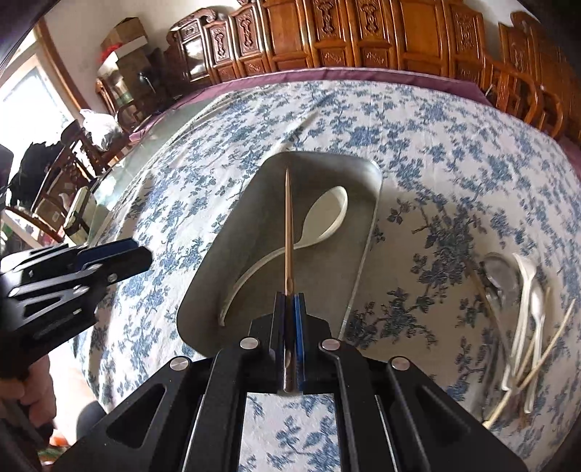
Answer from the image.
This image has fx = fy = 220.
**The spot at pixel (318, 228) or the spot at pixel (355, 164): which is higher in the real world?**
The spot at pixel (355, 164) is higher.

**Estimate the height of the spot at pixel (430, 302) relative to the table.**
Its height is 0.0 cm.

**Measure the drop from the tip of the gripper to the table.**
The drop is 6.3 cm.

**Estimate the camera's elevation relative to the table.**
It's 18.9 cm up.

